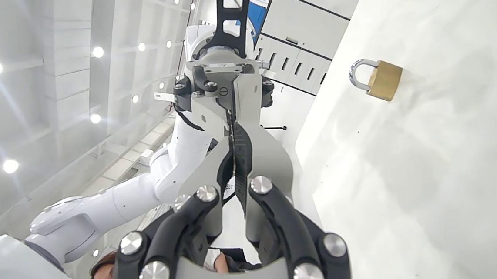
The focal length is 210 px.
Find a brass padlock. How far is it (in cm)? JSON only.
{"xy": [385, 77], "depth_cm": 26.2}
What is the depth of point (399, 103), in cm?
24.6
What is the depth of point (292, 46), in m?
1.820
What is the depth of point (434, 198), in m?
0.169
